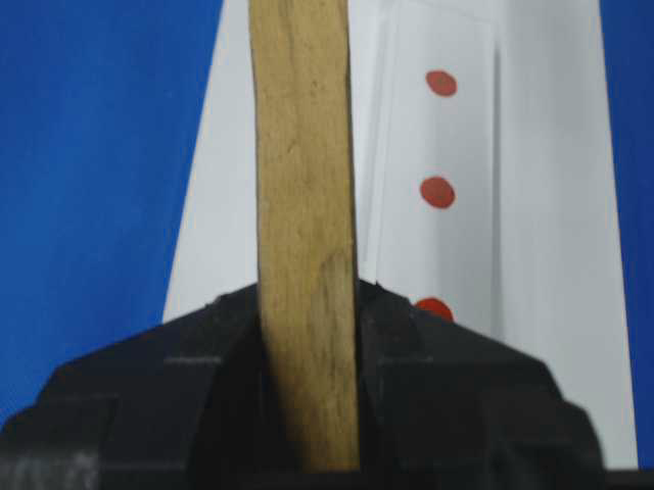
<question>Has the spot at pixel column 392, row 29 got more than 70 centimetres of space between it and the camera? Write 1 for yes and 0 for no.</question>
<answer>0</answer>
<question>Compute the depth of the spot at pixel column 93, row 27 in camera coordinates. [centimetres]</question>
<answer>It's 32.7 centimetres away.</answer>
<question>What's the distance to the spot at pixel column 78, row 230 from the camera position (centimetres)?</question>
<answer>29.0 centimetres from the camera.</answer>
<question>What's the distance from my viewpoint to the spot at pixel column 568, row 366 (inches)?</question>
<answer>That's 12.7 inches.</answer>
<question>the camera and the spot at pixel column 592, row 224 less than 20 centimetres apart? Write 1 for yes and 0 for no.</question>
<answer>0</answer>
